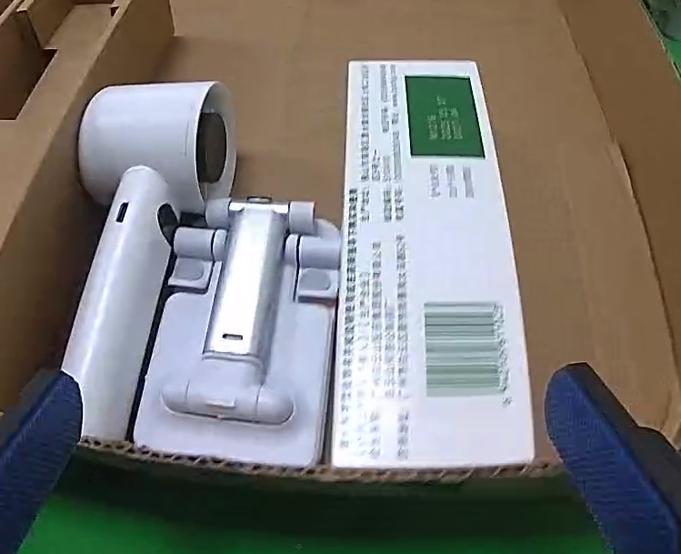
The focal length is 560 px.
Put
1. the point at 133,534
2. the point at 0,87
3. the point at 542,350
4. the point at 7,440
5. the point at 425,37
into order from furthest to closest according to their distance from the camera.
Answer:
the point at 425,37 > the point at 0,87 > the point at 542,350 > the point at 133,534 > the point at 7,440

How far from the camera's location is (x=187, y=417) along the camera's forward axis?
18.5cm

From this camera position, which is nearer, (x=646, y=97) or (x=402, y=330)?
(x=402, y=330)

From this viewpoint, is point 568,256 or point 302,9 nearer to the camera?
point 568,256

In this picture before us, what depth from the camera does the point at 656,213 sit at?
0.23 m

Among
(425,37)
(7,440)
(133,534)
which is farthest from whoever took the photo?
(425,37)

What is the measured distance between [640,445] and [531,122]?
9.15 inches

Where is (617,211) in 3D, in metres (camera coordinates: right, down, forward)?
(0.133, -0.028, 0.244)

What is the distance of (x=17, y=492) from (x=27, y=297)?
12.4 centimetres

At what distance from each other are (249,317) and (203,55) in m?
0.20

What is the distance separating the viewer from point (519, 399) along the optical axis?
0.538 feet

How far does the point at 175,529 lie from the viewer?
6.85 inches

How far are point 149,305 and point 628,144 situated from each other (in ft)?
0.78

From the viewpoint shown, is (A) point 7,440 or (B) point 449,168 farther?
(B) point 449,168

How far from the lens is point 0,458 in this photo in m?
0.07

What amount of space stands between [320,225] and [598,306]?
12.3 centimetres

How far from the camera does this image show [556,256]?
23.3cm

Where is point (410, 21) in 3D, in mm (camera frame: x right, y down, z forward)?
(46, -161, 327)

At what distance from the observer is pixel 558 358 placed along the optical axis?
0.21 metres

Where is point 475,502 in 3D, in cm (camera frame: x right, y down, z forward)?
(4.8, 8.0, 18.3)

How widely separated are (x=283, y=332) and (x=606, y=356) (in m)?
0.13

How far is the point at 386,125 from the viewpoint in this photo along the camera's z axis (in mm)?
223

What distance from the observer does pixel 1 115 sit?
10.03 inches
